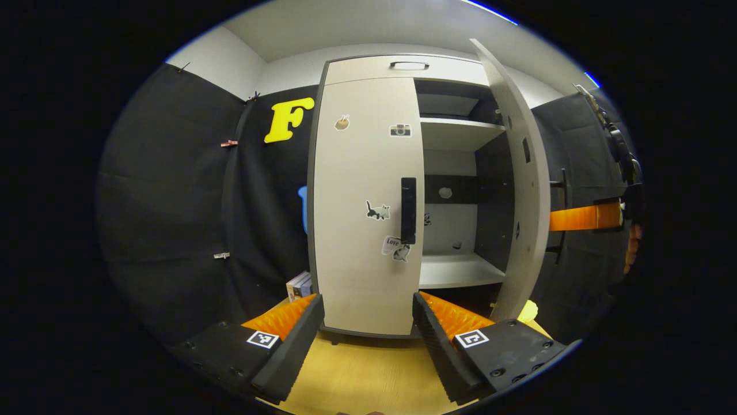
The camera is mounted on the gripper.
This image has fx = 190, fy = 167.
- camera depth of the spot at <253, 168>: 868 millimetres.
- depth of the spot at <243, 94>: 832 millimetres.
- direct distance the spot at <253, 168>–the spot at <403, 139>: 872 millimetres.
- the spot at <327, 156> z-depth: 421 millimetres.
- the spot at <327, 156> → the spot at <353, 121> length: 118 millimetres.
